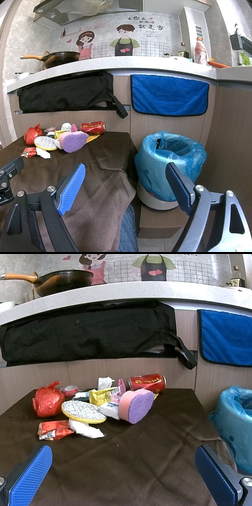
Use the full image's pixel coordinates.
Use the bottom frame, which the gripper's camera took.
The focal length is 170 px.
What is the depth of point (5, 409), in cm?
70.2
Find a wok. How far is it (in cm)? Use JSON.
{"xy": [64, 281], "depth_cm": 62.2}
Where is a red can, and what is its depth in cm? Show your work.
Pixel: (147, 382)
Endpoints: (130, 380), (165, 385)
Size in the image = √((165 − 130)² + (385 − 380)²) = 35 px
Physical size ≈ 10.4 cm
Depth = focal length × physical size ÷ size in the image = 170 × 10.4 ÷ 35 = 50.5 cm
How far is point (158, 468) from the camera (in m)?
0.247
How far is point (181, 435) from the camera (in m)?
0.317
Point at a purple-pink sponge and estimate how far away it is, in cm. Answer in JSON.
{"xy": [136, 405], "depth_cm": 34.4}
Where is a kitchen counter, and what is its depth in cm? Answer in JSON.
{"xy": [122, 291], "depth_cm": 42.2}
